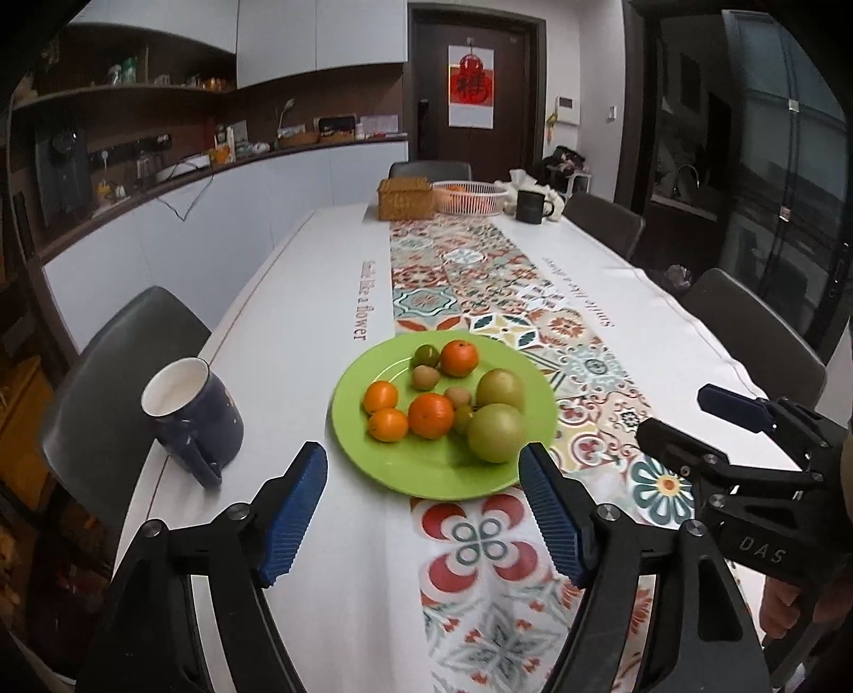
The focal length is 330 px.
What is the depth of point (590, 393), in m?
0.340
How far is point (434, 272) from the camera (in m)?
0.580
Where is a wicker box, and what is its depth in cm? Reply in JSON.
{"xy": [404, 198], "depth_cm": 83.0}
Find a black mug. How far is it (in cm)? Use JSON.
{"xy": [196, 419], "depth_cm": 22.2}
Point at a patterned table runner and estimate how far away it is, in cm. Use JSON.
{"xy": [499, 610], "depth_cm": 17.6}
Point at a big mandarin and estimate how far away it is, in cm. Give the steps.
Position in the image: (431, 412)
Opposite edges: (431, 393), (431, 439)
Apparent size = 439 - 393 = 46 px
Real size ≈ 4.0 cm
Distance from the camera = focal length · real size / apparent size = 330 · 4.0 / 46 = 28.7 cm
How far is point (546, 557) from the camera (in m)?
0.205
